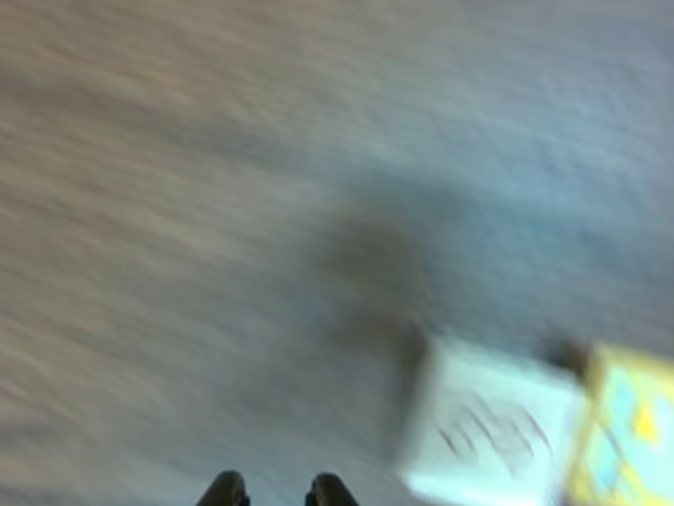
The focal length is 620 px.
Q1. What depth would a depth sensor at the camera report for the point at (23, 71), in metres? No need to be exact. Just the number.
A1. 0.17

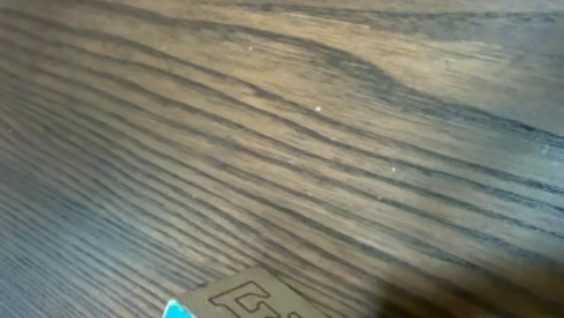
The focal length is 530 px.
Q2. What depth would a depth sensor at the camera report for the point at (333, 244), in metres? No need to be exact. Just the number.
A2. 0.12

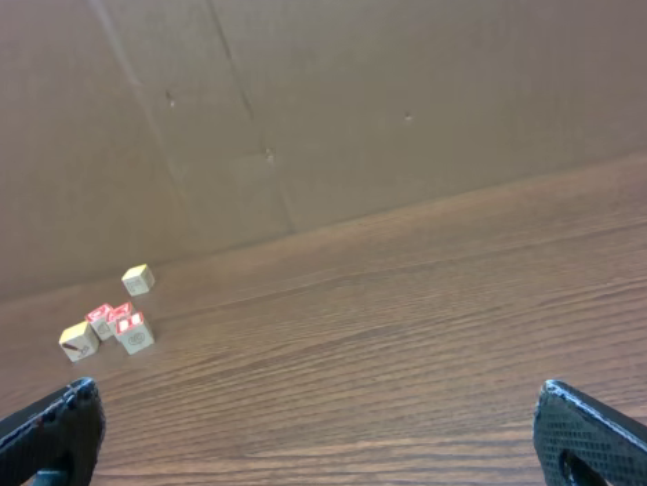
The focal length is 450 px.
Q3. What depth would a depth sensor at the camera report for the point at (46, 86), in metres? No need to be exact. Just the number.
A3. 0.60

